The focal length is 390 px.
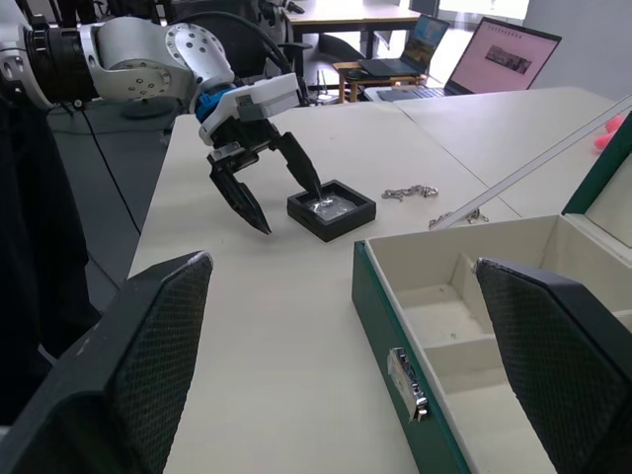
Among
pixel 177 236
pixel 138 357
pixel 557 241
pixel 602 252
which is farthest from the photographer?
pixel 177 236

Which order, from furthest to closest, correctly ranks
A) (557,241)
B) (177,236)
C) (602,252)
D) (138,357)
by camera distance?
(177,236), (557,241), (602,252), (138,357)

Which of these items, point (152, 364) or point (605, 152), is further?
point (605, 152)

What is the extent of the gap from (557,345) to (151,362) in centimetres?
7.2

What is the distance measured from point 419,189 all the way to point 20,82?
1.301 feet

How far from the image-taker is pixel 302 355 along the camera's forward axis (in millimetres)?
270

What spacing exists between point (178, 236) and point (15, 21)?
0.215m

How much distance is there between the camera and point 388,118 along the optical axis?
653 mm

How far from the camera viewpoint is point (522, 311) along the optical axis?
0.269ft

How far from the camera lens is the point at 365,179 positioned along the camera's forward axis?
48.1 cm

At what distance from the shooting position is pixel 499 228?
29.4 cm

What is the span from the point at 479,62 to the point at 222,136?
993 millimetres

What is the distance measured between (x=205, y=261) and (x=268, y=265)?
25.2 centimetres

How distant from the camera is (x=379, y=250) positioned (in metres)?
0.282

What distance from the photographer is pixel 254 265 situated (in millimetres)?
351

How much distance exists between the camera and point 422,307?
301mm

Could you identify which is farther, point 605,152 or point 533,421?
point 605,152

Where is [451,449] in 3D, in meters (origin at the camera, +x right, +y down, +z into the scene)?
(0.059, 0.092, 0.166)

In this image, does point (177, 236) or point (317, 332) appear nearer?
point (317, 332)

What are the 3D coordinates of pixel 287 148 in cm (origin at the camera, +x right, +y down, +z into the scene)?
(-2.6, -8.6, 38.1)

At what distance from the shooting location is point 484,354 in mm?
240

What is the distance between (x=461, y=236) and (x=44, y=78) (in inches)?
14.21

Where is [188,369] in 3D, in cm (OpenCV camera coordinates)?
(-2.7, 2.9, 8.4)
